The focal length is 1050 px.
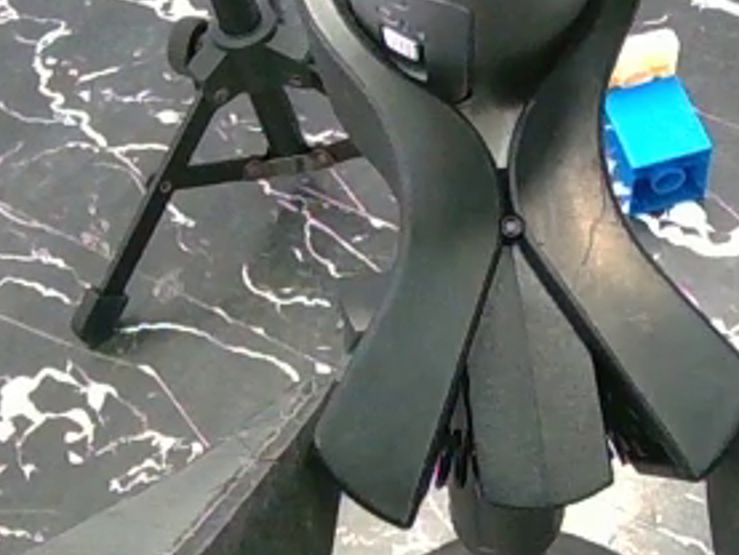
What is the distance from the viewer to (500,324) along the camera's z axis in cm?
12.6

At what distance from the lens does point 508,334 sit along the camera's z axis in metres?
0.13

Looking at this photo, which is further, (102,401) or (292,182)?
(292,182)

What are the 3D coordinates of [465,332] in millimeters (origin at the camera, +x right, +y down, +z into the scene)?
(11, 6, 123)

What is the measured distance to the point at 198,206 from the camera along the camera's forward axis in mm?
440

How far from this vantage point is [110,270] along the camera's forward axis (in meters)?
0.40

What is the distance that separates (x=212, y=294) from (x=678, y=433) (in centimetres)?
31.3

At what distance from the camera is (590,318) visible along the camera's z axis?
4.77 inches

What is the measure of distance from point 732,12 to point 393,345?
0.38 metres

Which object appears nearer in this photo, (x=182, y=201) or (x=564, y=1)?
(x=564, y=1)

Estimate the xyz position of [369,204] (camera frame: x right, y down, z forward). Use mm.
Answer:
(1, -29, 427)

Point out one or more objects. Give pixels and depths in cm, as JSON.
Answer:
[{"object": "small black tripod", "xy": [228, 89], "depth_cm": 37.3}]

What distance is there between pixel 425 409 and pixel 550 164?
32 mm

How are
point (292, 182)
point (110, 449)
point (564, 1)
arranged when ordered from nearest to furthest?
point (564, 1), point (110, 449), point (292, 182)

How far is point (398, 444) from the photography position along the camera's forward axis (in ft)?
0.41

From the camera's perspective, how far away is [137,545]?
3.57 inches

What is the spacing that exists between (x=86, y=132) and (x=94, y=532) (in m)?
0.40

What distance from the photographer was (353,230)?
42.1 centimetres
